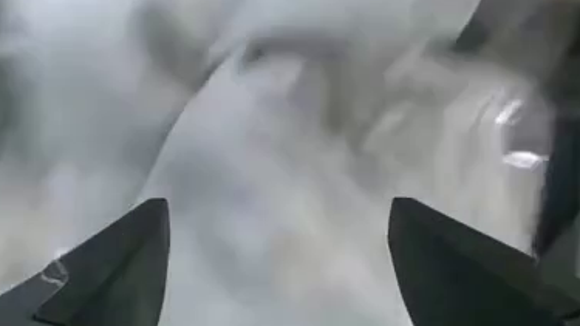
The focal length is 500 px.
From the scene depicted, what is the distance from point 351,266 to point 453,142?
6.2cm

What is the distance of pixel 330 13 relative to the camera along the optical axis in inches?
7.66

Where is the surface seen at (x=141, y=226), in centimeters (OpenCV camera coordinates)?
(-2.6, 1.1, 8.6)

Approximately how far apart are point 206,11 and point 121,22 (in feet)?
0.105

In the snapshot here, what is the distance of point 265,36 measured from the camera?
19.3 cm

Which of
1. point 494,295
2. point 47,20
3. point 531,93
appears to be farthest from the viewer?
point 531,93

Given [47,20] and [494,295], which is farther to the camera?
[47,20]

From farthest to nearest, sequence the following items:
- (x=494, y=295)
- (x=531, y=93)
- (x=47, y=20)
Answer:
(x=531, y=93)
(x=47, y=20)
(x=494, y=295)

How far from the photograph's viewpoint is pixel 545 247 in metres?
0.210

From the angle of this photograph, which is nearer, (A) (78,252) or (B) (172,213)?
(A) (78,252)

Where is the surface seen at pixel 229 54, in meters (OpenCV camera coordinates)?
(-0.022, -0.040, 0.182)

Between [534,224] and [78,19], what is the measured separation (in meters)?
0.195

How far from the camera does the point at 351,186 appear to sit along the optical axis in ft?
0.642

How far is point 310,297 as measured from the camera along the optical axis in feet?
0.664

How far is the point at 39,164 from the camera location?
183mm

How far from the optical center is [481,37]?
20.3cm

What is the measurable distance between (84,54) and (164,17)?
0.033 metres

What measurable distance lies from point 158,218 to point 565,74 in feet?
0.601

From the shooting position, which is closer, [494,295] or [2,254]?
[494,295]

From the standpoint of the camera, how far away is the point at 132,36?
0.182 meters

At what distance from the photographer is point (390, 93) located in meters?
0.198

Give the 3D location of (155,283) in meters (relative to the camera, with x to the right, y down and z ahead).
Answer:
(-0.025, 0.022, 0.091)

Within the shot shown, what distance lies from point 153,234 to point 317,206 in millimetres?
113
